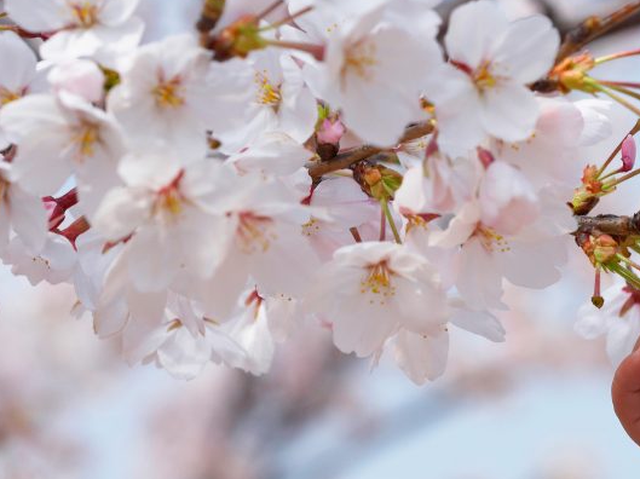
Q1. How far should the jaws open to grab the white cherry blossom at [490, 76]?
Options: 3.3 centimeters | 2.0 centimeters
A1. 3.3 centimeters

Q2. How far off is the white cherry blossom at [490, 76] from whoever took this picture?
Options: 22.0 centimeters | 40.6 centimeters | 74.8 centimeters
A2. 40.6 centimeters

